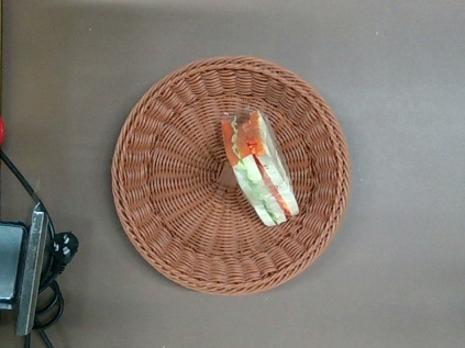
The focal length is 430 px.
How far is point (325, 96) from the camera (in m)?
0.57
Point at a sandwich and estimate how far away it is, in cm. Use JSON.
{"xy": [257, 167], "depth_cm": 46.6}
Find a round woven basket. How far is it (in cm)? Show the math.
Location: (165, 188)
Endpoints: (111, 175), (350, 175)
Span in pixels = 350 - 111 = 239 px
Actual span ≈ 29.1 cm
Depth = focal length * actual span / span in pixels = 430 * 29.1 / 239 = 52.4 cm
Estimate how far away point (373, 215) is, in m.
0.58
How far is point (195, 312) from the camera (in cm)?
58.5
